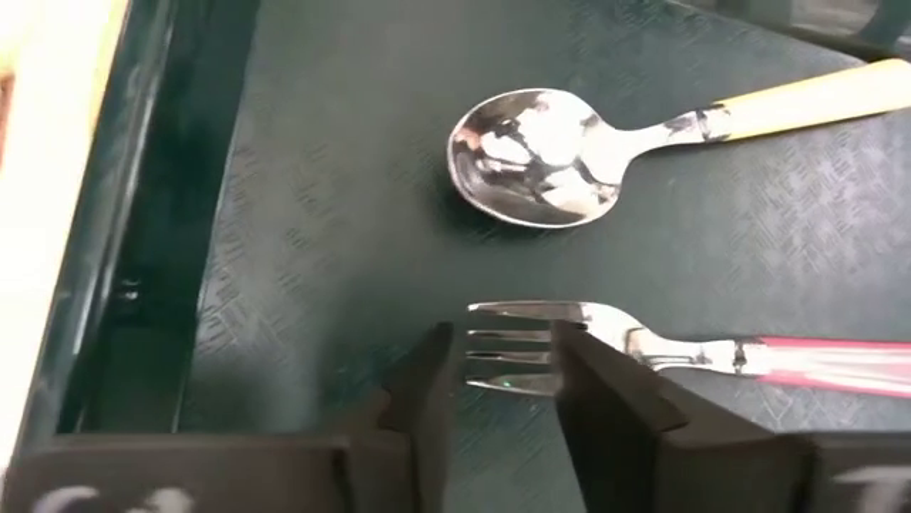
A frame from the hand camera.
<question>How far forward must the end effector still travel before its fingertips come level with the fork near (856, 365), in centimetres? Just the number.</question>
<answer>2.8</answer>
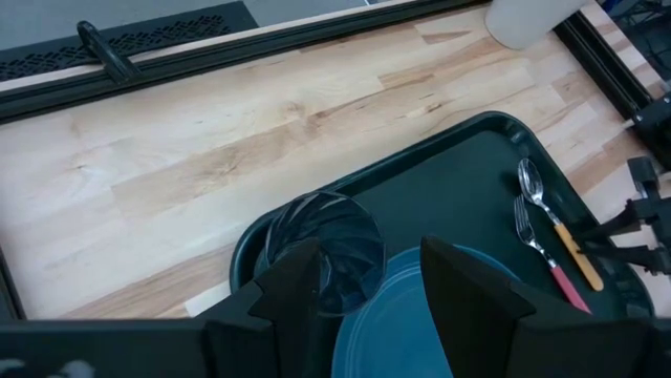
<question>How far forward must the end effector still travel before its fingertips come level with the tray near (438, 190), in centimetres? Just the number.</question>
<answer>30.9</answer>
